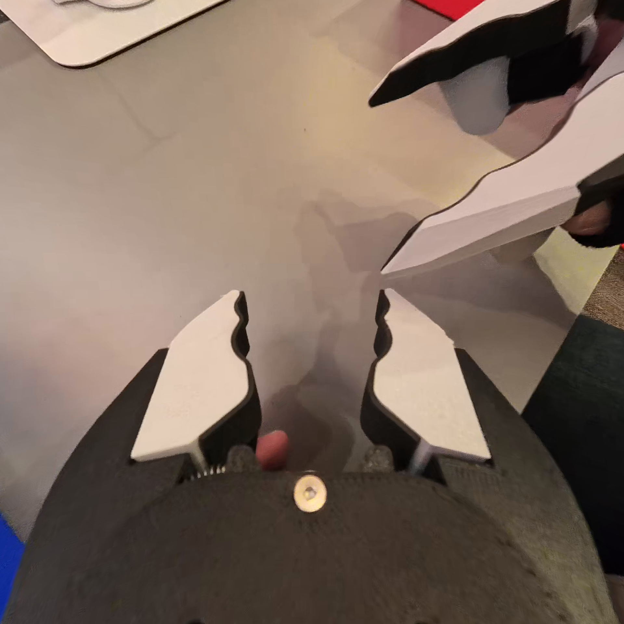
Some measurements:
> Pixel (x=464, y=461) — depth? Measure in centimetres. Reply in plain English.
The camera sees pixel (x=464, y=461) at a depth of 5.8 centimetres.
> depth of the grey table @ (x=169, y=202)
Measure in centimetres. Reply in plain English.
From the lens, the grey table @ (x=169, y=202) is about 20.0 centimetres away.
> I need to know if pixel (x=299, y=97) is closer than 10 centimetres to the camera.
No
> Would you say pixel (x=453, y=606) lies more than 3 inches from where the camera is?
No
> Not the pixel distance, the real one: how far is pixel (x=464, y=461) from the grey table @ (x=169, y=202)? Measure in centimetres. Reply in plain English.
The estimated distance from the grey table @ (x=169, y=202) to pixel (x=464, y=461) is 23.3 centimetres.
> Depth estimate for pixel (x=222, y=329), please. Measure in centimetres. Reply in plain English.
From the lens, pixel (x=222, y=329) is about 9.7 centimetres away.
